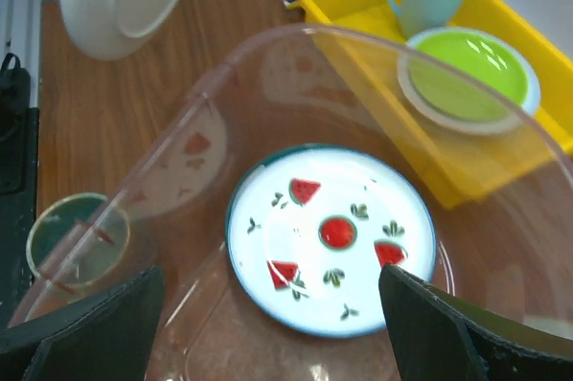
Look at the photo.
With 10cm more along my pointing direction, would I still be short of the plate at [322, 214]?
yes

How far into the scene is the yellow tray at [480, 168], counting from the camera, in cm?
It's 34.8cm away.

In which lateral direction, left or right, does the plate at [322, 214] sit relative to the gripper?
Right, that's it.

